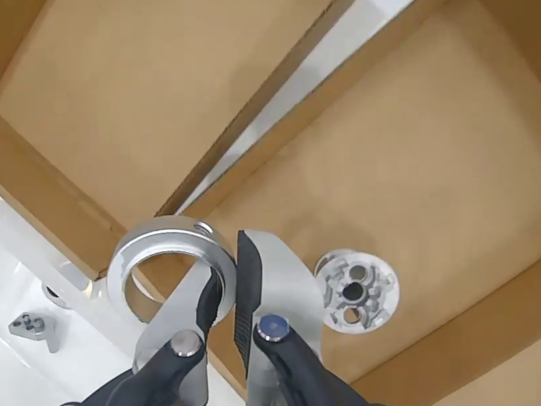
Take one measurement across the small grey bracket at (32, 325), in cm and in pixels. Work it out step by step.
True size ≈ 4.4 cm
Opposite edges: (16, 318), (57, 337)
Size in the image = √((57 − 16)² + (337 − 318)²) = 45 px
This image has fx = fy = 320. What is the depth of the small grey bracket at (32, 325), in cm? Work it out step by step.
Depth = focal length × true size ÷ size in the image = 320 × 4.4 ÷ 45 = 31.3 cm
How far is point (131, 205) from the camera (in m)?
0.288
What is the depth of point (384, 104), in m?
0.237
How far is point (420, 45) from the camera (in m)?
0.223
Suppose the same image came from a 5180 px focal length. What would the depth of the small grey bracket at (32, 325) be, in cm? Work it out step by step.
Depth = focal length × true size ÷ size in the image = 5180 × 4.4 ÷ 45 = 506.5 cm
